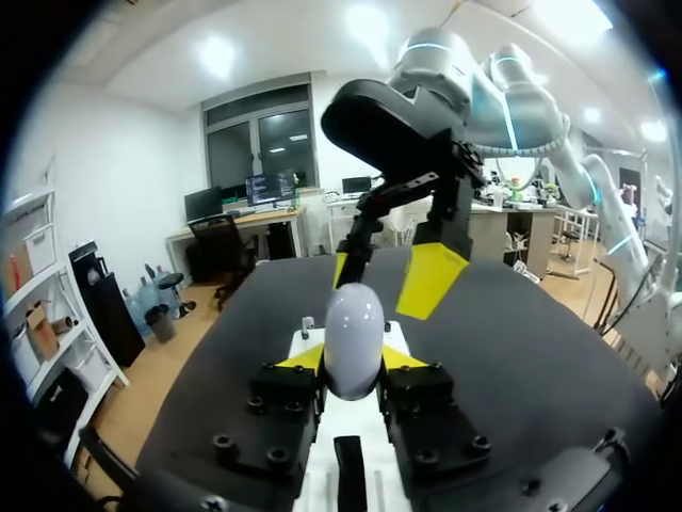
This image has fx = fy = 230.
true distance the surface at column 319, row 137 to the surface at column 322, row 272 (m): 2.46
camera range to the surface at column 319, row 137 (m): 2.44
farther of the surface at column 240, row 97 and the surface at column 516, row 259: surface at column 240, row 97
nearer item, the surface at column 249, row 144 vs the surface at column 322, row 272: surface at column 322, row 272
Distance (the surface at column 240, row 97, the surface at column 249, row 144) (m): 0.73
